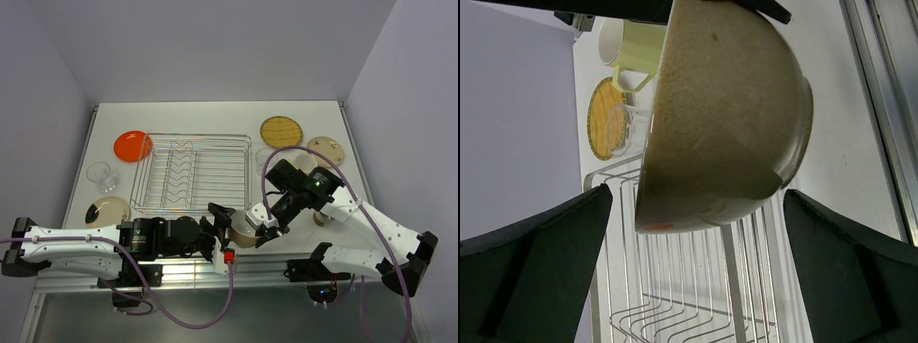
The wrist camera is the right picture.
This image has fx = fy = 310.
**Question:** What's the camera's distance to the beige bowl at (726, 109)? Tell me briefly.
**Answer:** The depth is 100 mm.

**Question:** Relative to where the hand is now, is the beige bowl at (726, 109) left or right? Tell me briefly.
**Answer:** Right!

